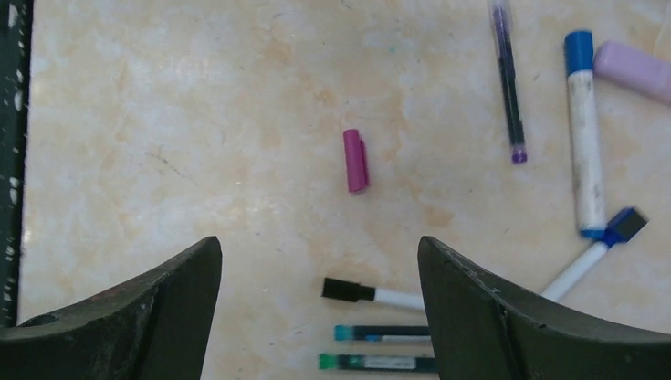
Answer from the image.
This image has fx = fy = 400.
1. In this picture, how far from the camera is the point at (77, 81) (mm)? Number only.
276
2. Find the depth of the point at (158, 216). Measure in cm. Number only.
26.0
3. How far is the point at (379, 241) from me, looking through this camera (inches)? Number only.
10.3
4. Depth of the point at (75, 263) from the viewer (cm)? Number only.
25.4
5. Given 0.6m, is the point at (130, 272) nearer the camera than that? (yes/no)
yes
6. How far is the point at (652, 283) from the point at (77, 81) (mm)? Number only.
417
